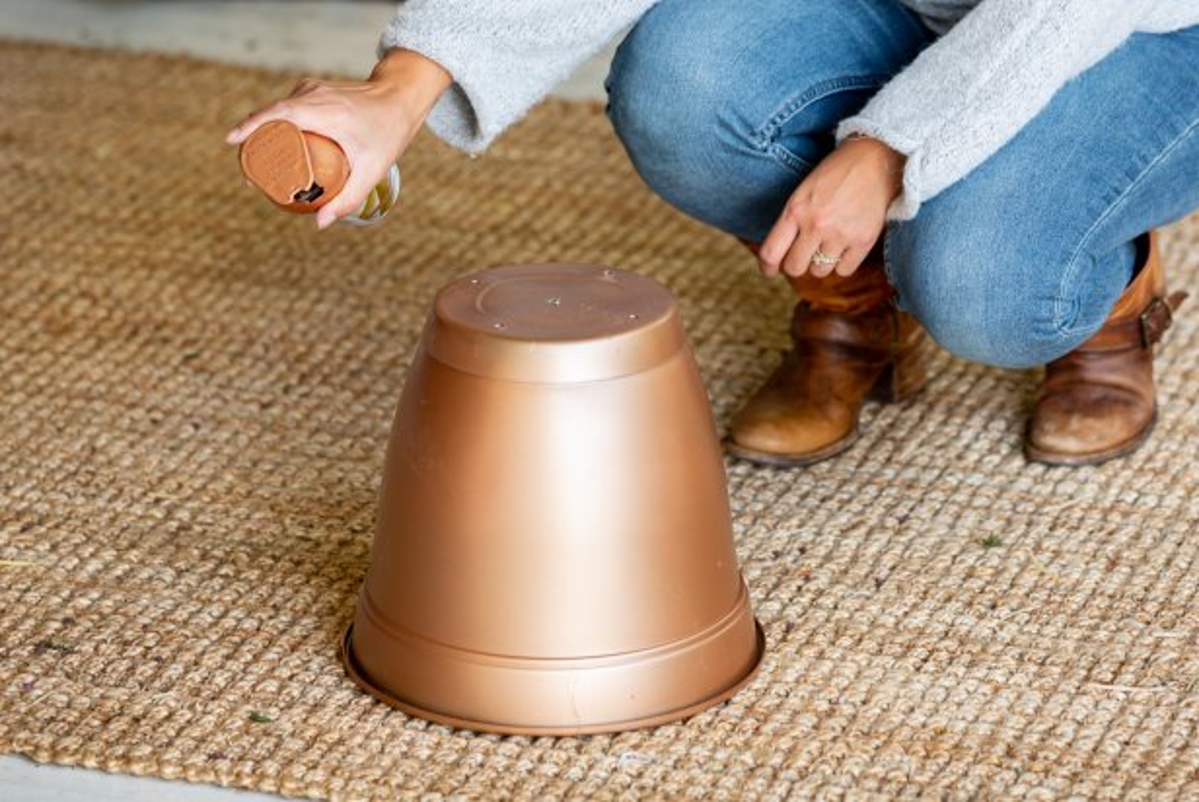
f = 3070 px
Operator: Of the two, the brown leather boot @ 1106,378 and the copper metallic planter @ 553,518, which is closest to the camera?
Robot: the copper metallic planter
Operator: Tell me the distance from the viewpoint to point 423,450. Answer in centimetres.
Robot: 206.3 cm
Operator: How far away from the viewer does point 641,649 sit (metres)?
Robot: 2.073 m
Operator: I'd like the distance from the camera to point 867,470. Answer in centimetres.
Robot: 247.1 cm
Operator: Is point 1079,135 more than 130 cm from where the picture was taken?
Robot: yes
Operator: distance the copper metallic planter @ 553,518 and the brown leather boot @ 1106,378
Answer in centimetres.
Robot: 65.2 cm
